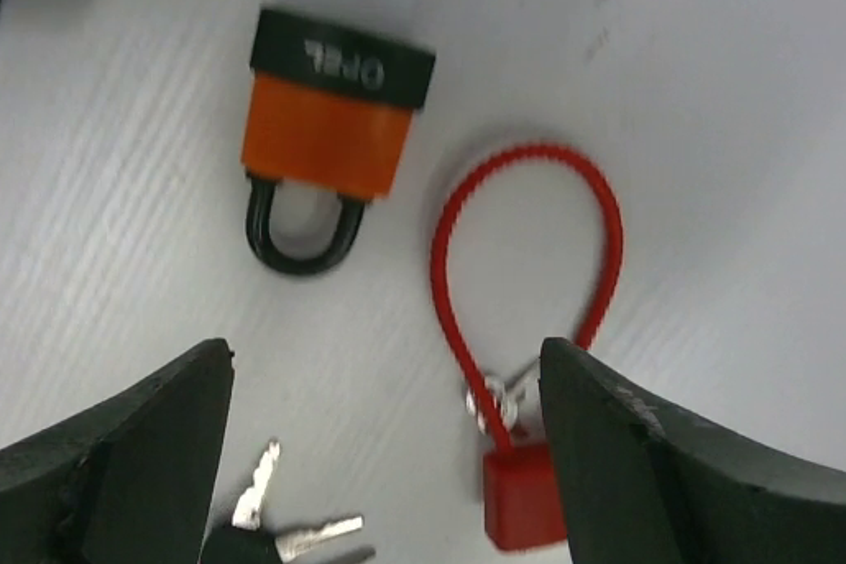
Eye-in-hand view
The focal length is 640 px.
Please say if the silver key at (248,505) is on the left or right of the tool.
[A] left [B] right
[A] left

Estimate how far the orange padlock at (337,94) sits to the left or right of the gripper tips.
11 millimetres to the left.

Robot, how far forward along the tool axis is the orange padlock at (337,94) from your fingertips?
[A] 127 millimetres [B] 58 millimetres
[B] 58 millimetres

